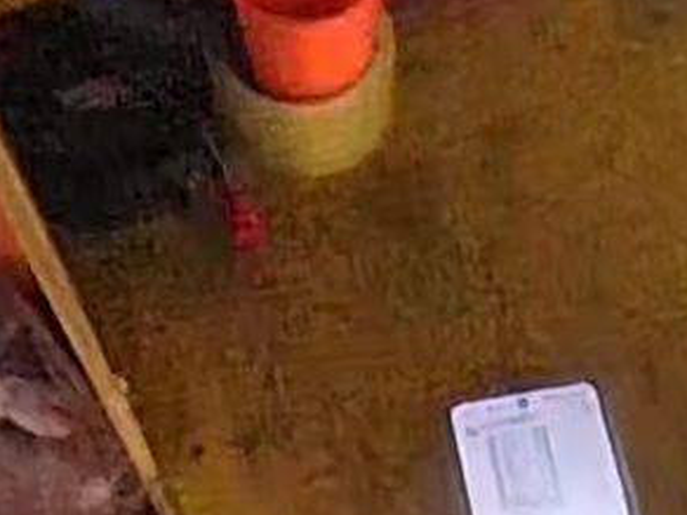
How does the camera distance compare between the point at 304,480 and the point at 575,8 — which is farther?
the point at 575,8

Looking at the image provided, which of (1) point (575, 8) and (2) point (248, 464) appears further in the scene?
(1) point (575, 8)

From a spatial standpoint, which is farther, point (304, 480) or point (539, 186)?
point (539, 186)

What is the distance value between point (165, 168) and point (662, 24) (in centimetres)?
28.7

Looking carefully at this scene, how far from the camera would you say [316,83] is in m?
0.71

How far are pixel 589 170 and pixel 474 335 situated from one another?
116 millimetres

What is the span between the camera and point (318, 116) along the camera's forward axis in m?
0.72

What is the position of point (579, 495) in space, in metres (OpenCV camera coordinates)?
(0.108, 0.108, 0.671)

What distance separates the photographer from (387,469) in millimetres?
697

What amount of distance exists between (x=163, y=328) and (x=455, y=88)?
213 mm

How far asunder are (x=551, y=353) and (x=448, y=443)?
0.08 meters

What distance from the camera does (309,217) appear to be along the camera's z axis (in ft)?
2.48

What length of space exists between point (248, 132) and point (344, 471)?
178 millimetres

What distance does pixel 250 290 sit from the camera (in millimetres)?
724

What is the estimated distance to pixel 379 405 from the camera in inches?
28.02

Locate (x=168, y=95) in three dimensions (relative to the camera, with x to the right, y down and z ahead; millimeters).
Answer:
(-85, -79, 736)

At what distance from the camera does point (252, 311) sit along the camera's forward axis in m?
0.72

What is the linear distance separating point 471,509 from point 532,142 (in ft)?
0.71

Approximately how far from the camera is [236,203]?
0.75 m

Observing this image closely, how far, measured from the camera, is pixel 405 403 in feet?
2.34

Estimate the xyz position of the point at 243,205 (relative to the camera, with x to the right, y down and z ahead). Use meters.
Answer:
(-0.050, -0.026, 0.748)
